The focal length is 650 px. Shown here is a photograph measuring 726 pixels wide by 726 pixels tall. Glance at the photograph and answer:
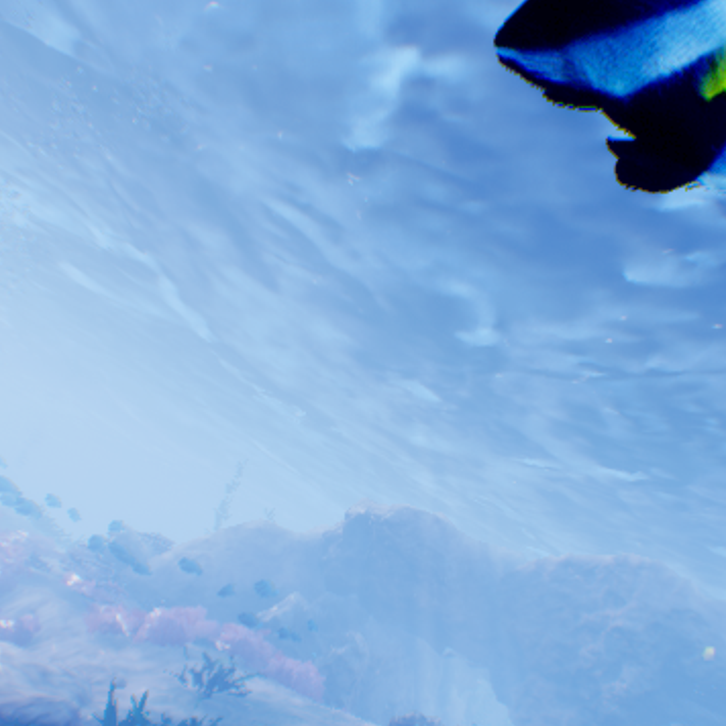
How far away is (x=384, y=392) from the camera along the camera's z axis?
83.7ft

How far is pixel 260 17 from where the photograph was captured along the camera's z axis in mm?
13144

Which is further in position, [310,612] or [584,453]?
[584,453]

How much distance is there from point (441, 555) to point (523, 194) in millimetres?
11990

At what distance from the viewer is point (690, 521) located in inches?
888

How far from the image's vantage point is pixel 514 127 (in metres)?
12.4

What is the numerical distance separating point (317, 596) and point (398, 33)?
16.1 meters

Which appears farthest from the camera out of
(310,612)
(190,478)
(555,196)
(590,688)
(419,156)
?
(190,478)

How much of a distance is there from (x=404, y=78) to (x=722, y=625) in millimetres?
16875

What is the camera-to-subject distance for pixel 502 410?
72.4 feet

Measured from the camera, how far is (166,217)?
2156 centimetres

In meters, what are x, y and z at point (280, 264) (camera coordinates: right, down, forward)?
(-2.49, -2.79, 20.66)

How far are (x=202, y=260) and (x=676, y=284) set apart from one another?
1511cm

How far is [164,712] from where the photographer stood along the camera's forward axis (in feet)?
36.8

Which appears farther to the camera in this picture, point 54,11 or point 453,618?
point 453,618

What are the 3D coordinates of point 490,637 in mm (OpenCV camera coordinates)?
(4450, 9600, 21351)

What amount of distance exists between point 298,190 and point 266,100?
8.24 feet

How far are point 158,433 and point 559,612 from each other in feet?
146

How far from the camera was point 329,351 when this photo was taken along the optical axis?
80.7 feet

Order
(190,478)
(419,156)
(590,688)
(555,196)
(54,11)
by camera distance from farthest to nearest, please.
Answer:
1. (190,478)
2. (590,688)
3. (54,11)
4. (419,156)
5. (555,196)

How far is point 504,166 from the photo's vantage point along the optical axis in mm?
13224

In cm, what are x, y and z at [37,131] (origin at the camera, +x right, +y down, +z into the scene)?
(-951, -652, 2075)

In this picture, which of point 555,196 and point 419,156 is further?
point 419,156
